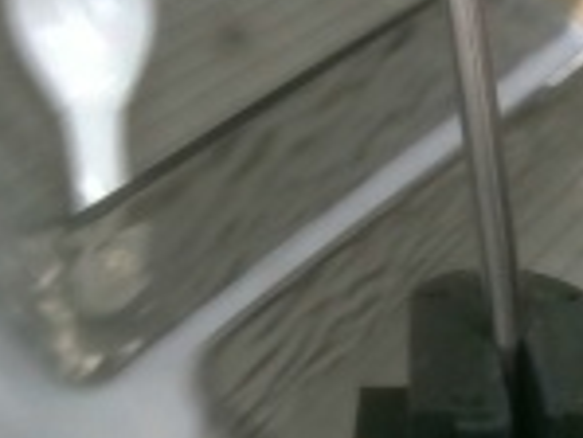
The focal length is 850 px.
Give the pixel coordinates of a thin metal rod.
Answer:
(463, 64)

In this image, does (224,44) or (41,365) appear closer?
(41,365)

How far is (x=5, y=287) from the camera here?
0.215 m

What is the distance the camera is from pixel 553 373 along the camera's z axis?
0.076m

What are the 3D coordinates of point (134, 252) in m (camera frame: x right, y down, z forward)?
(-0.034, 0.008, 0.200)

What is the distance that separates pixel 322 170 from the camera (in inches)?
9.98

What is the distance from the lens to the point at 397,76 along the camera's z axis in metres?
0.248

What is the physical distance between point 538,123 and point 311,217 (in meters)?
0.077

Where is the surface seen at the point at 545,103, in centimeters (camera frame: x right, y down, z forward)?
(7.2, -3.2, 23.4)

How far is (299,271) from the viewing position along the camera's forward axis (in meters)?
0.174

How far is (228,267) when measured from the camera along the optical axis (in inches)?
9.77

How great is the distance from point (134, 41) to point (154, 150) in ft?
0.123

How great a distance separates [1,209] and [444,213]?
0.105m

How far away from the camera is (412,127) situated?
0.290 m

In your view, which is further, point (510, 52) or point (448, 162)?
point (510, 52)

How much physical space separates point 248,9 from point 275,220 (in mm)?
112

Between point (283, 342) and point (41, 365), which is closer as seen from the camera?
point (283, 342)

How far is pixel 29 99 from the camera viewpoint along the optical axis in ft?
0.953
